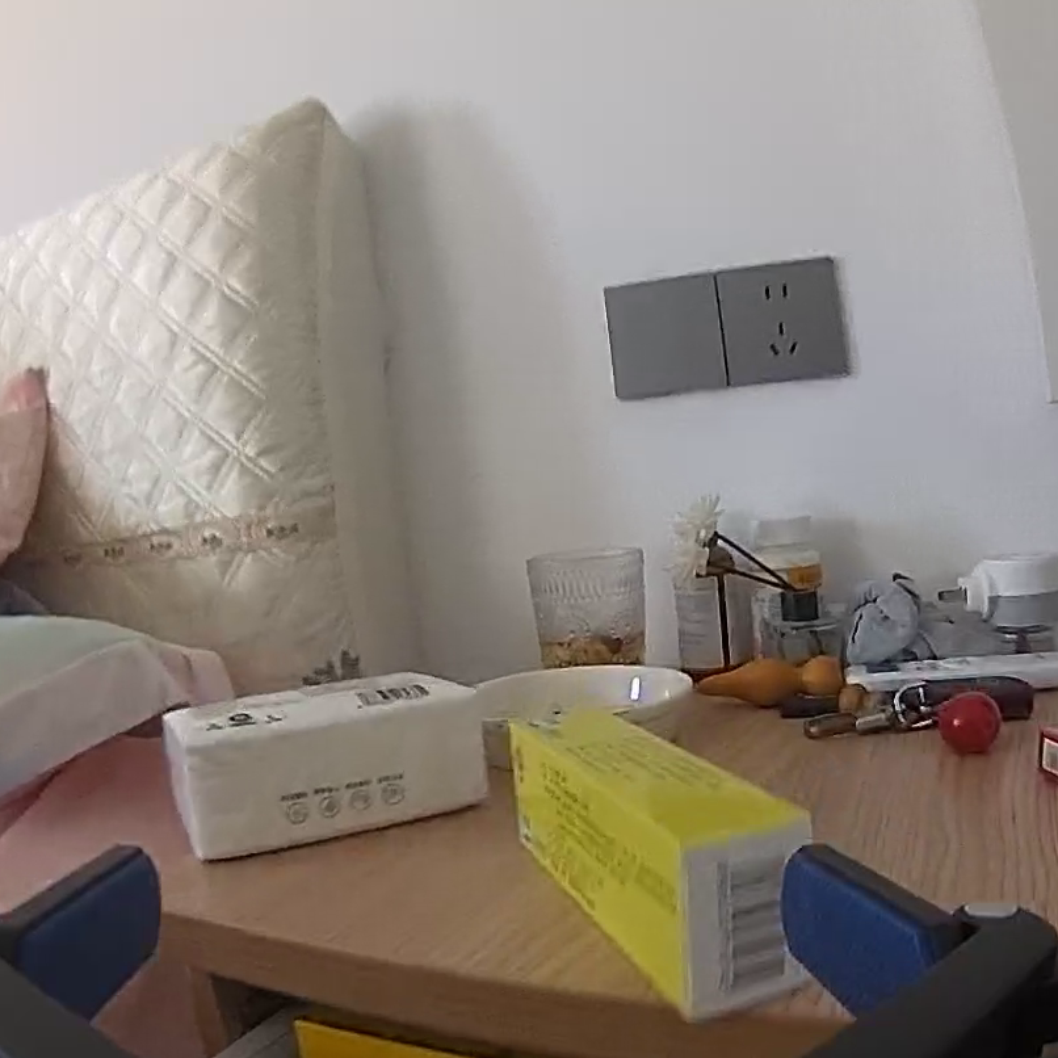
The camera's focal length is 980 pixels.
If the camera's near clipping plane were pushed steadily outward, which of the white tissue pack or the wall socket would get clipped first?
=> The white tissue pack.
Of the white tissue pack or the red ball, which would a right-moving sweep hit last?
=> The red ball.
Which horizontal direction in the image must a gripper holding the wall socket go to deliver it to the white tissue pack, right or left?
=> Left.
Hauling the red ball over to the wall socket, which side of the red ball is the trailing side, left or right?
=> Right.
Scrolling through this picture from its upper end, which of the red ball or the wall socket do you come across first?
=> The wall socket.
If a photographer sorted just the white tissue pack and the wall socket into near and far layers, would the white tissue pack go in the foreground or the background?
=> The foreground.
